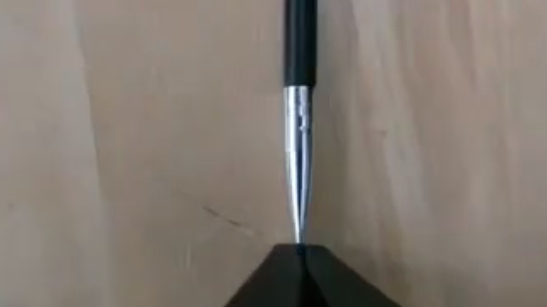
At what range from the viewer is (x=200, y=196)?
112 millimetres

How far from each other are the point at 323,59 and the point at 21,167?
0.067m

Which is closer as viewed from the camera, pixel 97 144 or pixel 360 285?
pixel 360 285

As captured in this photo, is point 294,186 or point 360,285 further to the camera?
point 294,186

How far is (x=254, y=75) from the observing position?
111 millimetres

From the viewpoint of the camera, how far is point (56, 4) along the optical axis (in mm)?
112

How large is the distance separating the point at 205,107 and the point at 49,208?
0.130ft

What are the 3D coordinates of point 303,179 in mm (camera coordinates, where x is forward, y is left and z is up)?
(107, -6, -5)

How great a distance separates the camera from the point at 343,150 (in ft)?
0.350

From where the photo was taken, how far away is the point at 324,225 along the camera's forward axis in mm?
107

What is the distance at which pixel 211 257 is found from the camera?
4.43 inches

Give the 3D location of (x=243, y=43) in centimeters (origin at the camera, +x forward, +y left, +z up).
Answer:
(11.1, 0.6, 2.2)

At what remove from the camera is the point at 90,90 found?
11.3 cm

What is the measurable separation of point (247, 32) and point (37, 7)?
44 millimetres

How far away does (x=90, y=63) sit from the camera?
0.369 ft

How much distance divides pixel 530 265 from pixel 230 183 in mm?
59

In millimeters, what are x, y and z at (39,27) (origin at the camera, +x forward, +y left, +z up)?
(113, 48, 26)

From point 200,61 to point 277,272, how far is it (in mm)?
47

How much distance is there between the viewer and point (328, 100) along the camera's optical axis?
0.108m

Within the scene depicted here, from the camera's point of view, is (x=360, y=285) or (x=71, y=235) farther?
(x=71, y=235)
